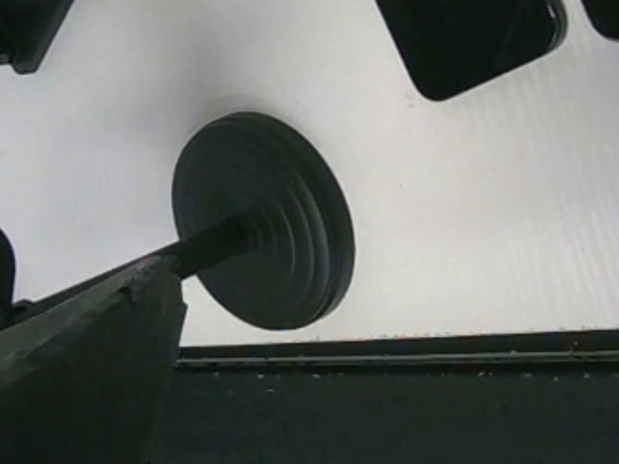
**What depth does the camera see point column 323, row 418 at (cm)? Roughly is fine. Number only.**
44

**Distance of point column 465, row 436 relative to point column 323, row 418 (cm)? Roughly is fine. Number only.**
9

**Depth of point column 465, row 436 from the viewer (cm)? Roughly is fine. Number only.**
38

